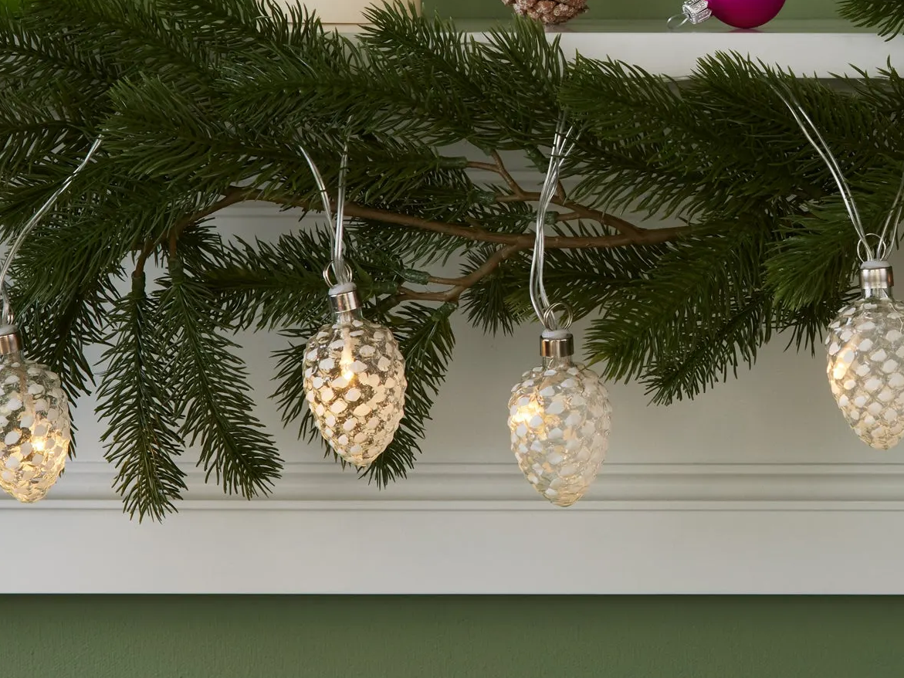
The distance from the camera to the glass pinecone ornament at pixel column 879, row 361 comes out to 0.77 m.
